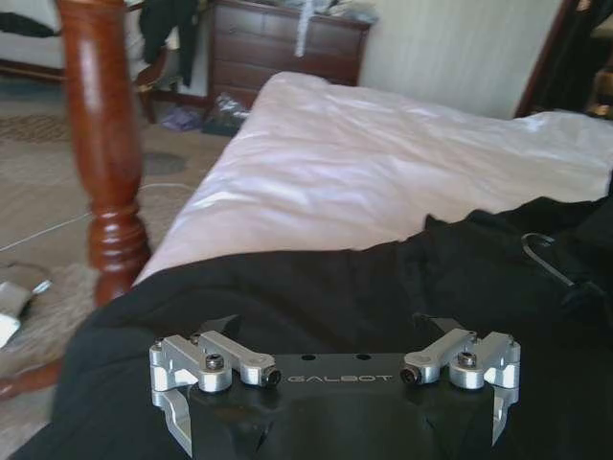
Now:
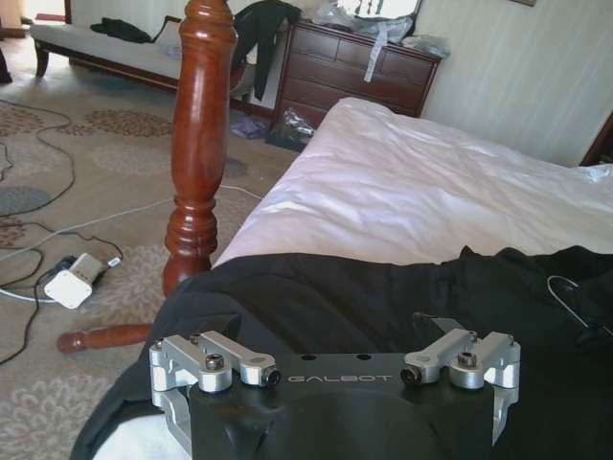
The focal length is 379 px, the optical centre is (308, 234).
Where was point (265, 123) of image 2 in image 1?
[199, 112]
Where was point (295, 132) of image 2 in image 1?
[232, 118]
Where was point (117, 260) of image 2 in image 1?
[46, 284]
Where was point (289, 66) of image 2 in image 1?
[215, 48]
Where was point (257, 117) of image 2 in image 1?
[189, 107]
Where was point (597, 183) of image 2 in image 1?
[536, 132]
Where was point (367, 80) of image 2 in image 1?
[298, 54]
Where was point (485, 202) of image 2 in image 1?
[438, 164]
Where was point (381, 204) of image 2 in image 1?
[330, 180]
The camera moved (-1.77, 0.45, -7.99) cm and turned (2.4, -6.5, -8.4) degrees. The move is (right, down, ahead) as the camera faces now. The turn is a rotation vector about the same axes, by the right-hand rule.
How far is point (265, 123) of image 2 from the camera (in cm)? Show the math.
Match in image 1: (199, 112)
Lens distortion: small
Corrected for the turn = (199, 112) rotated by (-2.4, 6.5, 8.4) degrees = (262, 121)
Disparity in x = 262 - 265 = -3 px, too small to triangulate
Estimated depth ~ 319.9 cm
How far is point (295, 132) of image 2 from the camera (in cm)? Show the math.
Match in image 1: (232, 118)
Lens distortion: small
Corrected for the turn = (232, 118) rotated by (-2.4, 6.5, 8.4) degrees = (292, 130)
Disparity in x = 292 - 295 = -3 px, too small to triangulate
Estimated depth ~ 304.0 cm
